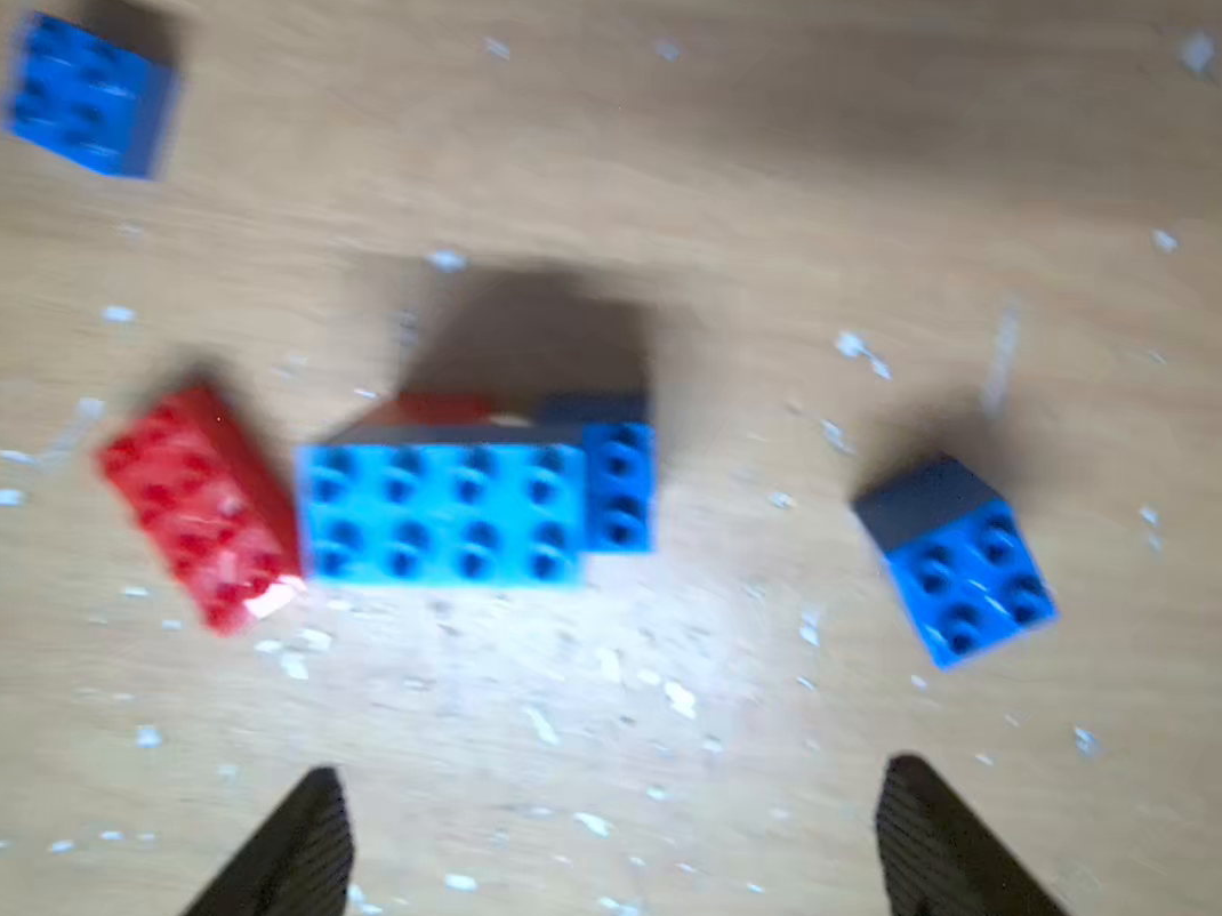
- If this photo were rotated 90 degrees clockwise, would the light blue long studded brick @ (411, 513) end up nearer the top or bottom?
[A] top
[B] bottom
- A
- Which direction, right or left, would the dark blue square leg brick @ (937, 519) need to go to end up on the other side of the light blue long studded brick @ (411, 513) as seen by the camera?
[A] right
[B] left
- B
